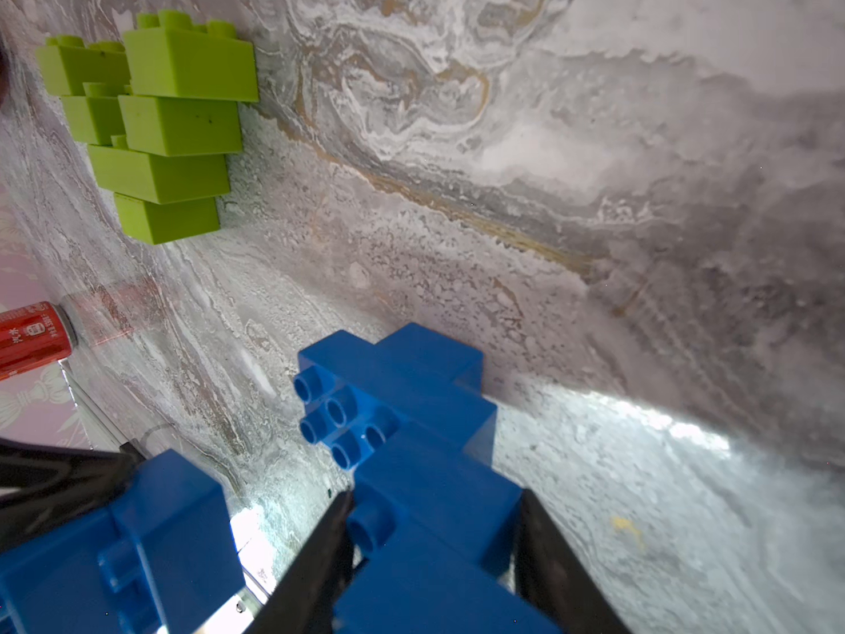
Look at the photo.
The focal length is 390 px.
The distance from the camera to the smaller blue lego brick located at (418,482) is eight centimetres.
